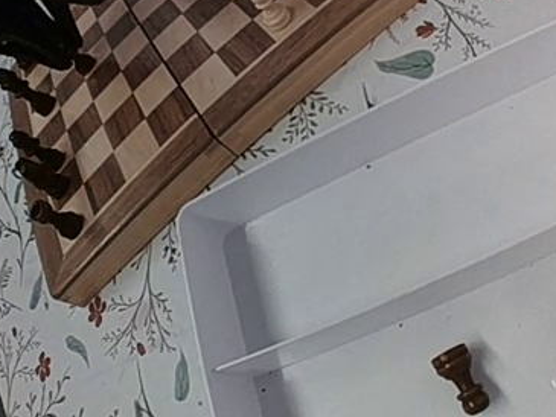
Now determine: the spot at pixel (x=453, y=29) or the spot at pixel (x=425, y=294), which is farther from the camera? spot at pixel (x=453, y=29)
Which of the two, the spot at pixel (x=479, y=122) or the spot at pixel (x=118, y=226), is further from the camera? spot at pixel (x=118, y=226)
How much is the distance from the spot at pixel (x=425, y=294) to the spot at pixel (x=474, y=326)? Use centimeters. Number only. 2.4
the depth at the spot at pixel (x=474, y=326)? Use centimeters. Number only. 19.7
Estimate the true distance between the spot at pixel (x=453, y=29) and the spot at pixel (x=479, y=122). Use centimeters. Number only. 6.4
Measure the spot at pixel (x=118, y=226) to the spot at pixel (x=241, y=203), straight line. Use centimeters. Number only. 8.0
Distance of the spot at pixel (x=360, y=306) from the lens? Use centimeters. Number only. 22.5
